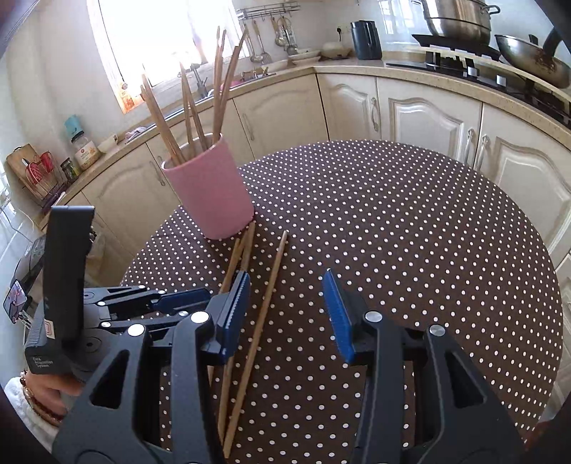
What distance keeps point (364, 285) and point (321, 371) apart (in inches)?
3.33

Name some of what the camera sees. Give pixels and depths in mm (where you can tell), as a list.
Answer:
- single chopstick [272, 281]: 205 mm
- dark kettle [365, 34]
- pink cup [211, 188]: 225 mm

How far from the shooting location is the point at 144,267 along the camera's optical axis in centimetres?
27.0

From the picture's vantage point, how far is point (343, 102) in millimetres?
895

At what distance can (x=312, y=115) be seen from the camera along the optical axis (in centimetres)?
105.0

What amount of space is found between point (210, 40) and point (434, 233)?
1742 mm

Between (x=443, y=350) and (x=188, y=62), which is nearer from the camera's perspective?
(x=443, y=350)

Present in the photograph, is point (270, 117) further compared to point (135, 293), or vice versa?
point (270, 117)

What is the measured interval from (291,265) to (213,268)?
3.61 inches

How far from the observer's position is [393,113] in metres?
0.669

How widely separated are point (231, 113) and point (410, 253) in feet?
3.075

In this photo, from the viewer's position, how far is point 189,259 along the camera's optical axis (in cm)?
26.0

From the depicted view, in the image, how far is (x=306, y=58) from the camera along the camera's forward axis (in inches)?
47.18

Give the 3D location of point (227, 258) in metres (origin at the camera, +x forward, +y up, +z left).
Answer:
(0.247, -0.045, 0.067)

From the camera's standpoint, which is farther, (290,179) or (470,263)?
(290,179)

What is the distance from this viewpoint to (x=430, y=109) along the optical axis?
511 millimetres

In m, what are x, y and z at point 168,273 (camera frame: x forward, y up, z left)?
(0.251, -0.070, 0.151)

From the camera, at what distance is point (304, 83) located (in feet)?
3.065
